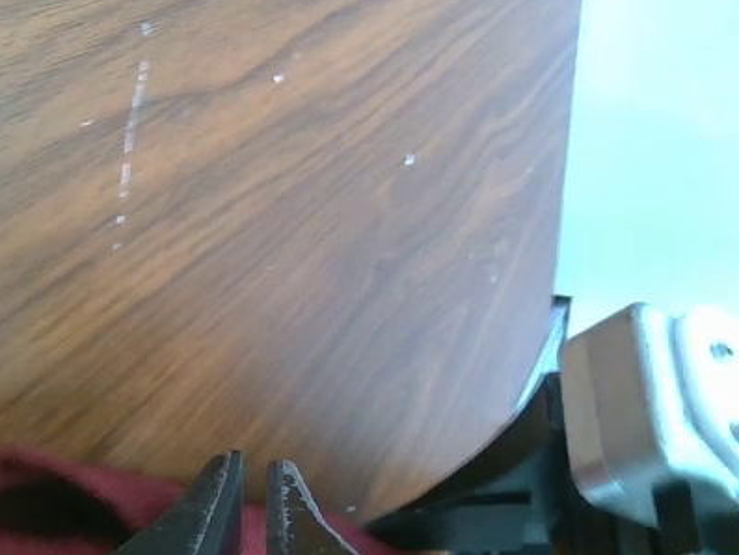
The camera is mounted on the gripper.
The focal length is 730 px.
Does the dark red cloth napkin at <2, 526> lie closer than 3 inches to the tips of the claw?
[a] Yes
[b] No
Answer:
[a]
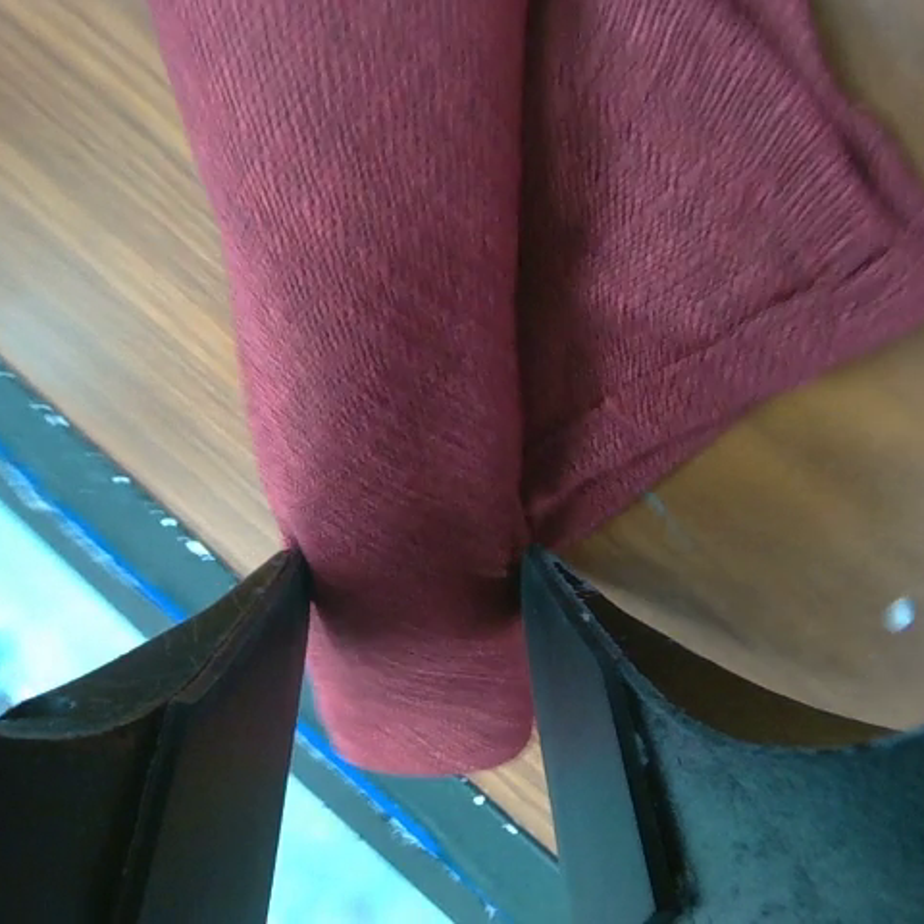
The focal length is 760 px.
Does the fabric at <541, 235> lie closer than 4.8 inches to the tips of the claw?
[a] Yes
[b] No
Answer:
[a]
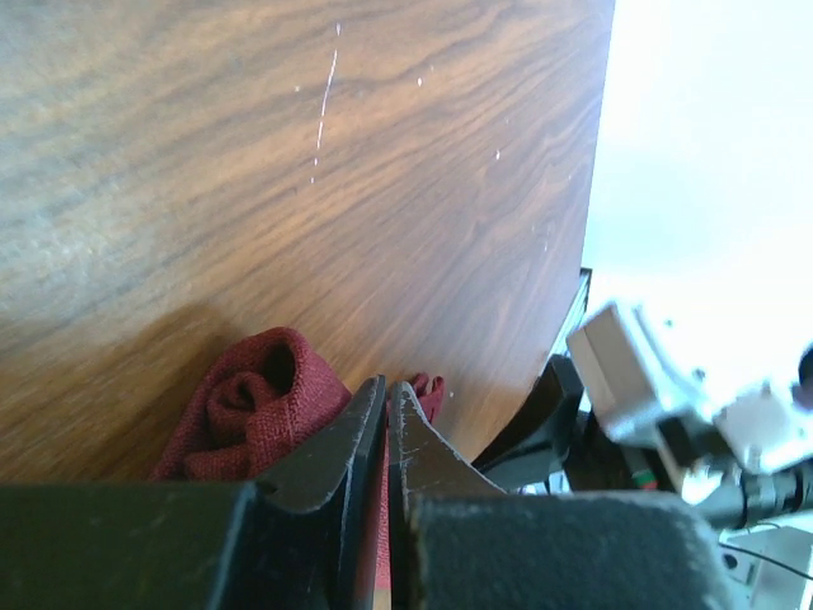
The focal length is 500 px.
Does the dark red cloth napkin at <269, 393> lie closer than 3.3 inches to the tips of the claw?
[a] Yes
[b] No
Answer:
[a]
